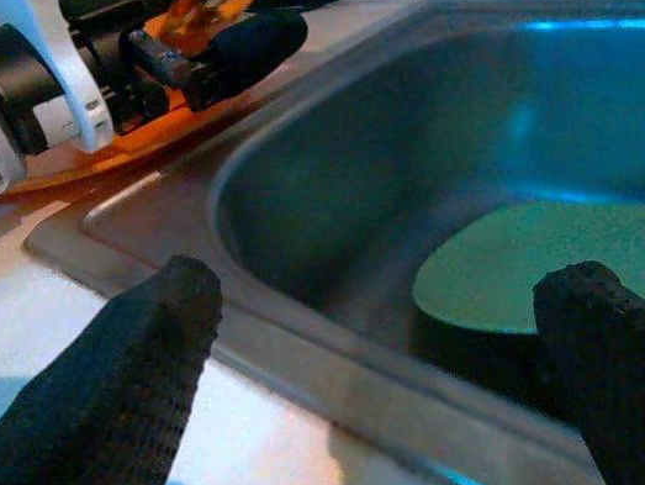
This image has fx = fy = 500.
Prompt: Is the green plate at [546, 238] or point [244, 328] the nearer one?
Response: For the green plate at [546, 238] versus point [244, 328], closer to the camera is point [244, 328].

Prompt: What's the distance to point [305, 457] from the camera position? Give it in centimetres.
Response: In camera coordinates, point [305, 457] has a depth of 12.6 cm.

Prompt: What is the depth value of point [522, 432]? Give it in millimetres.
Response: From where the picture was taken, point [522, 432] is about 120 mm away.

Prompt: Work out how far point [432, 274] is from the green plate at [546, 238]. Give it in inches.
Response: The real-world distance between point [432, 274] and the green plate at [546, 238] is approximately 4.1 in.

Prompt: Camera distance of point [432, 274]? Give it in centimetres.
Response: The estimated depth of point [432, 274] from the camera is 41.1 cm.

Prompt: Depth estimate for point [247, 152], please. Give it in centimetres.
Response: Point [247, 152] lies at roughly 30.1 cm from the camera.

